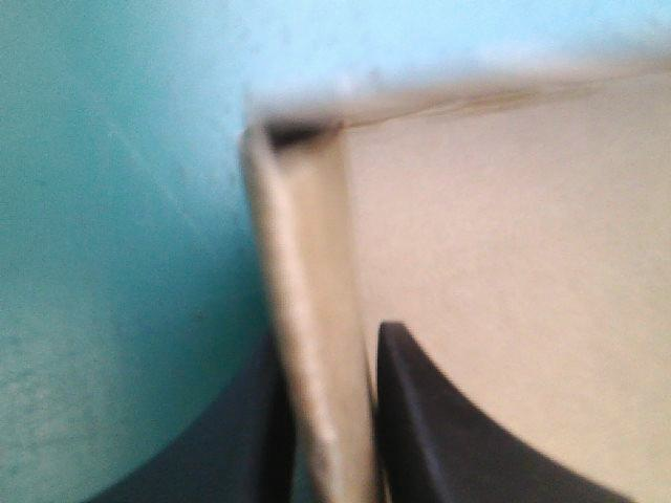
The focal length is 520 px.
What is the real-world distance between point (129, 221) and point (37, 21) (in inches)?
3.02

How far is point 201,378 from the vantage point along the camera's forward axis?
0.613 feet

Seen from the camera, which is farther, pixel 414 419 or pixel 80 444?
pixel 80 444

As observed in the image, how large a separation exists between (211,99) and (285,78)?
2.8 cm

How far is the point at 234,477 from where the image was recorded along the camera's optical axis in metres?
0.064

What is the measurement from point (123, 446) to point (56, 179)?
0.097 meters

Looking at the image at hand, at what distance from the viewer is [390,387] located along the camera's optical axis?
0.320 ft

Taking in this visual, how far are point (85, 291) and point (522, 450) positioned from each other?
159 mm

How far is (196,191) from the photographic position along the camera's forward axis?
0.613ft

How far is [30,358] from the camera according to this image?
0.181 m

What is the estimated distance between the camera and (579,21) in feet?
0.666

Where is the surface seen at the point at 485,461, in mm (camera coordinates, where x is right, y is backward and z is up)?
(19, -66, -30)

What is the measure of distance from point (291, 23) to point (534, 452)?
0.548 ft

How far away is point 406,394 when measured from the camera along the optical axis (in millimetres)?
86

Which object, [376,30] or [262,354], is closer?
[262,354]

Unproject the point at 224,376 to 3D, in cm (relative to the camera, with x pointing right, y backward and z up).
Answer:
(-3.8, -18.8, -5.5)

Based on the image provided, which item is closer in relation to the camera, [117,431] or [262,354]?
[262,354]

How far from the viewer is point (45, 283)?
0.182 meters

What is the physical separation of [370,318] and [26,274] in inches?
4.71

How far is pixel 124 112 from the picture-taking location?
0.185 meters

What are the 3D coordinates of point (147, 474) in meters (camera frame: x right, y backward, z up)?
(-0.023, -0.065, -0.031)
